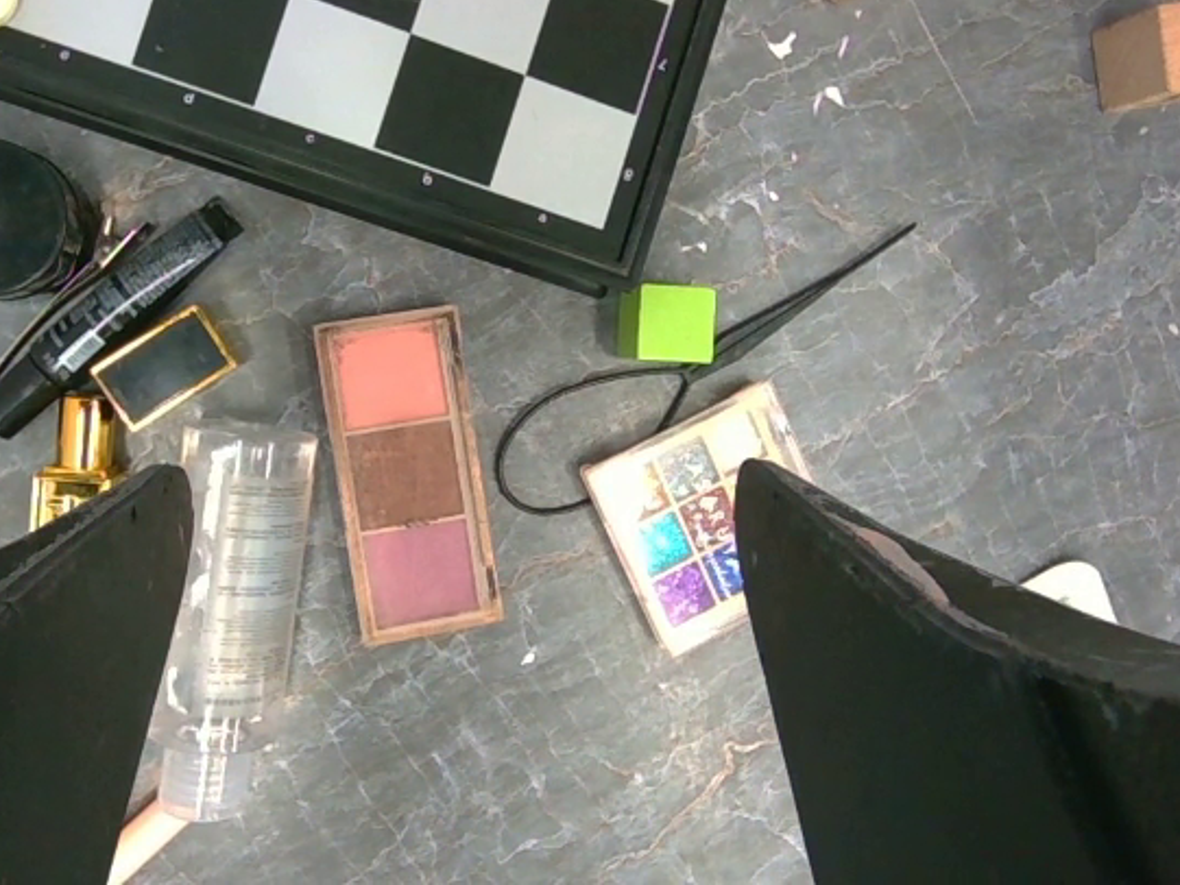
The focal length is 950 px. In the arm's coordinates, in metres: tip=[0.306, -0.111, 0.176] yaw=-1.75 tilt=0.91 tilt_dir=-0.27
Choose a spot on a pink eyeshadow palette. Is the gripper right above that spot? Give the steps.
Pink eyeshadow palette: pixel (395, 382)
Where the gripper would land: (409, 432)
Error right in the picture ≈ -0.004 m
Error up in the picture ≈ 0.017 m
Picture right, in the arm's axes = (cos(yaw), sin(yaw)) = (cos(-1.75), sin(-1.75)) = (-0.178, -0.984)
Picture up, in the arm's axes = (-sin(yaw), cos(yaw)) = (0.984, -0.178)
Move = error right × picture right + error up × picture up = -0.004 × (-0.178, -0.984) + 0.017 × (0.984, -0.178) = (0.017, 0.001) m
New position = tip + move = (0.306, -0.111) + (0.017, 0.001) = (0.323, -0.110) m
Length of the move = √(0.017² + 0.001²) = 0.017 m
Lined up (within 0.02 m)? 0.017 < 0.02, so yes
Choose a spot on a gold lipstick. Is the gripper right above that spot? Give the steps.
Gold lipstick: pixel (86, 447)
Where the gripper would land: (409, 432)
Error right in the picture ≈ -0.098 m
Error up in the picture ≈ -0.003 m
Picture right, in the arm's axes = (cos(yaw), sin(yaw)) = (cos(-1.75), sin(-1.75)) = (-0.178, -0.984)
Picture up, in the arm's axes = (-sin(yaw), cos(yaw)) = (0.984, -0.178)
Move = error right × picture right + error up × picture up = -0.098 × (-0.178, -0.984) + (-0.003) × (0.984, -0.178) = (0.014, 0.097) m
New position = tip + move = (0.306, -0.111) + (0.014, 0.097) = (0.320, -0.014) m
Length of the move = √(0.014² + 0.097²) = 0.098 m
Lined up (within 0.02 m)? 0.098 ≥ 0.02, so no
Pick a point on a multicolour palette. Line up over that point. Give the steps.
Multicolour palette: pixel (657, 487)
Where the gripper would land: (409, 432)
Error right in the picture ≈ 0.084 m
Error up in the picture ≈ -0.019 m
Picture right, in the arm's axes = (cos(yaw), sin(yaw)) = (cos(-1.75), sin(-1.75)) = (-0.178, -0.984)
Picture up, in the arm's axes = (-sin(yaw), cos(yaw)) = (0.984, -0.178)
Move = error right × picture right + error up × picture up = 0.084 × (-0.178, -0.984) + (-0.019) × (0.984, -0.178) = (-0.034, -0.079) m
New position = tip + move = (0.306, -0.111) + (-0.034, -0.079) = (0.272, -0.190) m
Length of the move = √((-0.034)² + (-0.079)²) = 0.086 m
Lined up before moving (within 0.02 m)? 0.086 ≥ 0.02, so no
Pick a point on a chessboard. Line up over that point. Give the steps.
Chessboard: pixel (389, 22)
Where the gripper would land: (409, 432)
Error right in the picture ≈ -0.006 m
Error up in the picture ≈ 0.120 m
Picture right, in the arm's axes = (cos(yaw), sin(yaw)) = (cos(-1.75), sin(-1.75)) = (-0.178, -0.984)
Picture up, in the arm's axes = (-sin(yaw), cos(yaw)) = (0.984, -0.178)
Move = error right × picture right + error up × picture up = -0.006 × (-0.178, -0.984) + 0.120 × (0.984, -0.178) = (0.119, -0.015) m
New position = tip + move = (0.306, -0.111) + (0.119, -0.015) = (0.425, -0.126) m
Length of the move = √(0.119² + (-0.015)²) = 0.120 m
Lined up before moving (within 0.02 m)? 0.120 ≥ 0.02, so no
